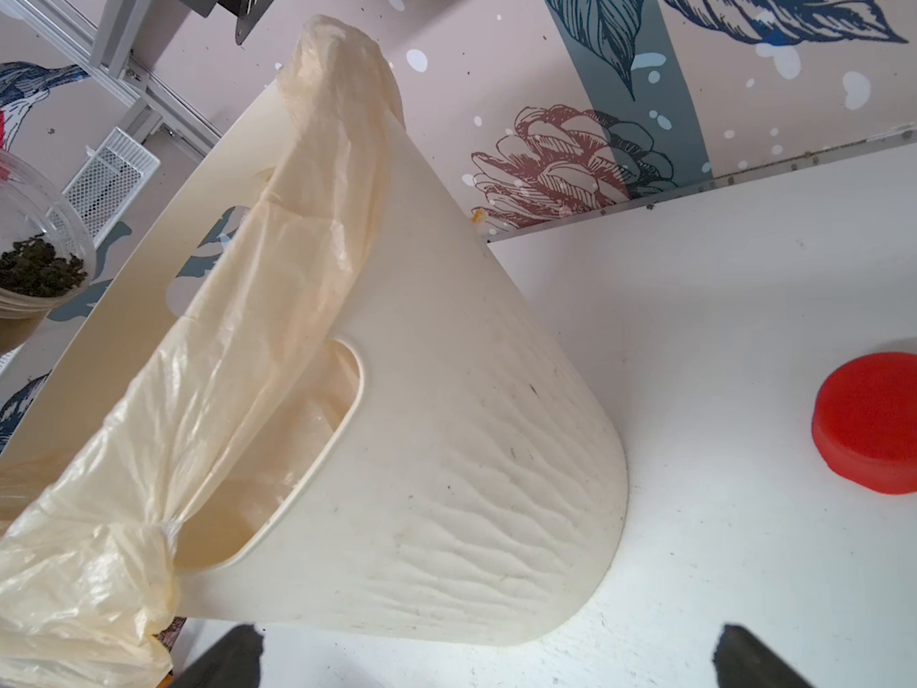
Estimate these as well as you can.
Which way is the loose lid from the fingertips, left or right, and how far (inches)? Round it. 8 inches to the right
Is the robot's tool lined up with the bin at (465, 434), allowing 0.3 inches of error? No
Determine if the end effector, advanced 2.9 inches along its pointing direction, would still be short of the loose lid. Yes
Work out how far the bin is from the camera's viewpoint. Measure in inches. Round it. 8 inches
